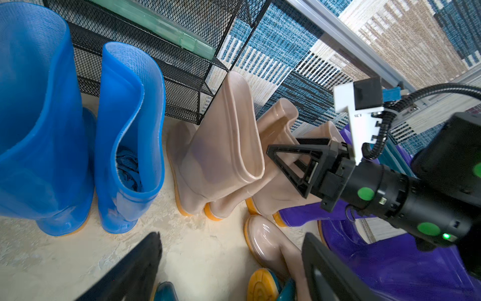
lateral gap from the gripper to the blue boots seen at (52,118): left by 13.6 cm
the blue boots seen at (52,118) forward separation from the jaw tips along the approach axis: 6.0 cm
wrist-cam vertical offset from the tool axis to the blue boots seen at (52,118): up by 4.9 cm
